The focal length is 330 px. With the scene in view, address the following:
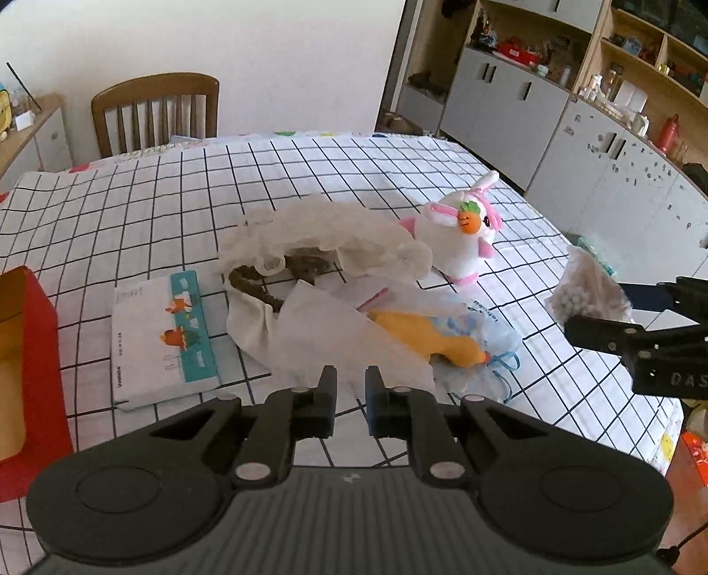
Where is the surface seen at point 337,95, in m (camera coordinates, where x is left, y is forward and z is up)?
(0.053, 1.173, 0.809)

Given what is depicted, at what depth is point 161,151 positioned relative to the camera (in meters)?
0.45

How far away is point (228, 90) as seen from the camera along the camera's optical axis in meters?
0.96

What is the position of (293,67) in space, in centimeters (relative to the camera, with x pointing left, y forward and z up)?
(21.3, 100.1, 83.7)

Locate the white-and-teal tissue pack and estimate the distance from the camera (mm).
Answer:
[163, 339], 223 mm

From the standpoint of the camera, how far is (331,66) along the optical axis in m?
1.06

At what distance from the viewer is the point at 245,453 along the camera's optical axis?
0.07 meters

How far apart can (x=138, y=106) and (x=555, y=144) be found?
7.190ft

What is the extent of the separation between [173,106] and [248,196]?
2.639 feet

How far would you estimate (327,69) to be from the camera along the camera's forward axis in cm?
106.2

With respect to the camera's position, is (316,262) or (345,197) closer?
(316,262)

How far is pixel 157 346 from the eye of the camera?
21.7cm

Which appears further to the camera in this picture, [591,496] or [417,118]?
[417,118]

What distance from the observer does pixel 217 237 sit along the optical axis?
340 mm

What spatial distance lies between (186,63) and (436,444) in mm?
1231

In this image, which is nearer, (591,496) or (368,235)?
(591,496)

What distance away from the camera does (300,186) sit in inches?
16.99

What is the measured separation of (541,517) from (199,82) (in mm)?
1113
